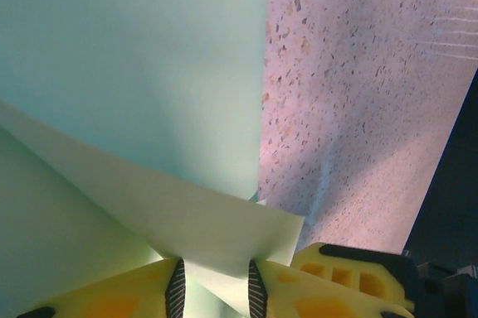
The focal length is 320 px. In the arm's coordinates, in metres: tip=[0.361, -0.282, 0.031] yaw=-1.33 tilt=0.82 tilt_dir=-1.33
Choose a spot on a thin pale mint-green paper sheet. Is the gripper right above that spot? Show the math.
Thin pale mint-green paper sheet: pixel (114, 66)
Spot straight below the gripper: (201, 262)
Gap right in the picture ≈ -0.012 m
Gap up in the picture ≈ 0.059 m
Picture right, in the arm's axes = (cos(yaw), sin(yaw)) = (cos(-1.33), sin(-1.33)) = (0.238, -0.971)
Picture up, in the arm's axes = (-sin(yaw), cos(yaw)) = (0.971, 0.238)
Move = gap right × picture right + gap up × picture up = -0.012 × (0.238, -0.971) + 0.059 × (0.971, 0.238) = (0.054, 0.026) m
Target = tip + move = (0.361, -0.282) + (0.054, 0.026) = (0.415, -0.256) m
Length of the move = √(0.054² + 0.026²) = 0.060 m
Lined up (within 0.02 m)? 0.060 ≥ 0.02, so no
